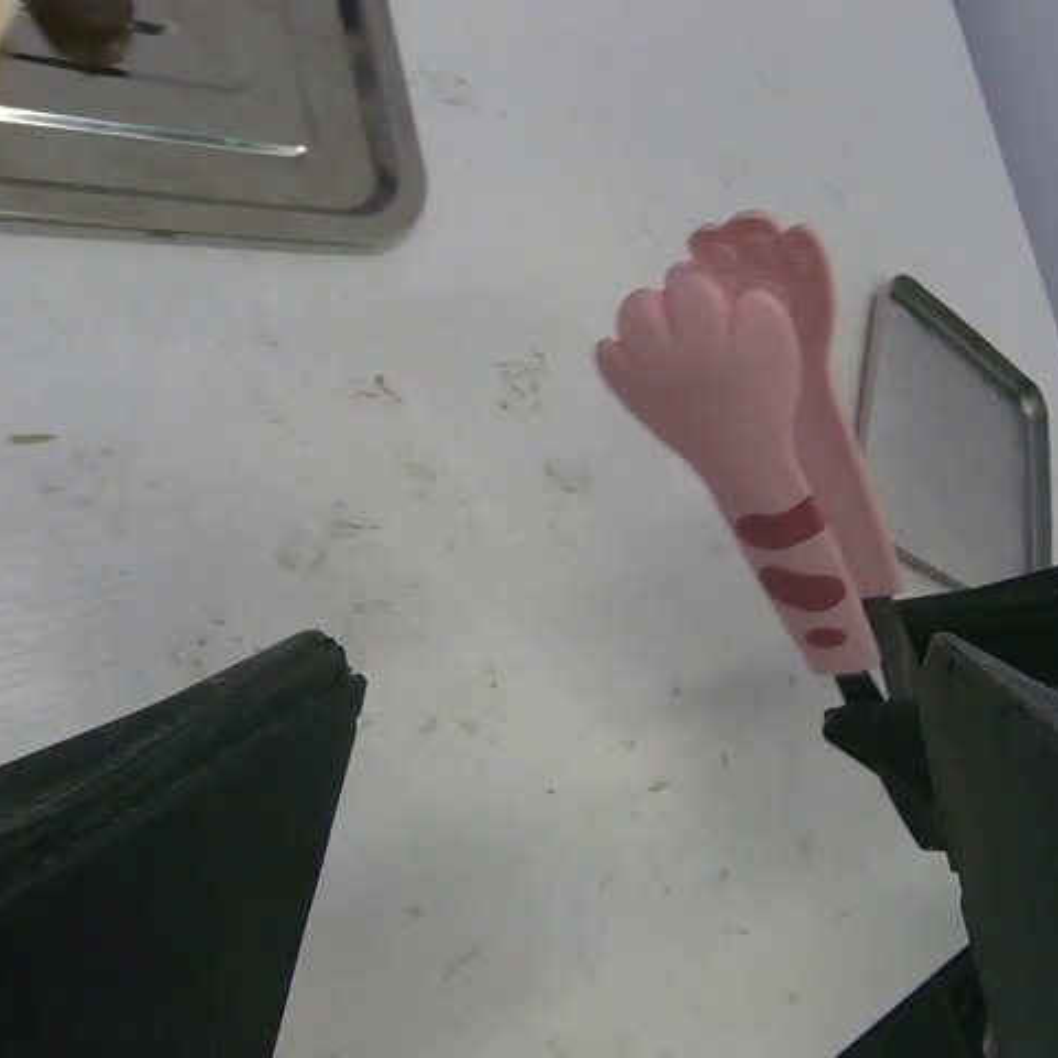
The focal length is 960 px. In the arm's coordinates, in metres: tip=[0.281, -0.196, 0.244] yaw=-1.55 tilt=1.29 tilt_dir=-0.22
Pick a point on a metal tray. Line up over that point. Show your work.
Metal tray: at (241, 142)
Spot straight below the gripper: (224, 756)
Gap right in the picture ≈ -0.029 m
Gap up in the picture ≈ 0.235 m
Picture right, in the arm's axes = (cos(yaw), sin(yaw)) = (cos(-1.55), sin(-1.55)) = (0.021, -1.000)
Picture up, in the arm's axes = (-sin(yaw), cos(yaw)) = (1.000, 0.021)
Move = gap right × picture right + gap up × picture up = -0.029 × (0.021, -1.000) + 0.235 × (1.000, 0.021) = (0.234, 0.034) m
Target = tip + move = (0.281, -0.196) + (0.234, 0.034) = (0.515, -0.162) m
Distance to move = √(0.234² + 0.034²) = 0.236 m
Lined up before moving (within 0.02 m)? 0.236 ≥ 0.02, so no
